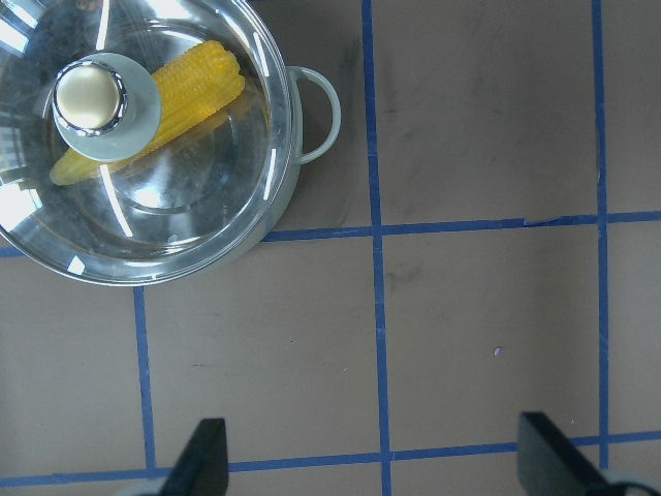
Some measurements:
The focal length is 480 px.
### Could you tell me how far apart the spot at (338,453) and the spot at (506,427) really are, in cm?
approx. 18.1 centimeters

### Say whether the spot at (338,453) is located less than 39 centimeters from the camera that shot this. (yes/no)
no

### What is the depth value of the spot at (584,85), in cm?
approx. 48.9 centimeters

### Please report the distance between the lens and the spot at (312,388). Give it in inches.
approx. 19.5 inches

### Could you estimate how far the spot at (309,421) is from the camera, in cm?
approx. 49.8 centimeters

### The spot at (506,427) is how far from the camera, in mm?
approx. 509 millimeters

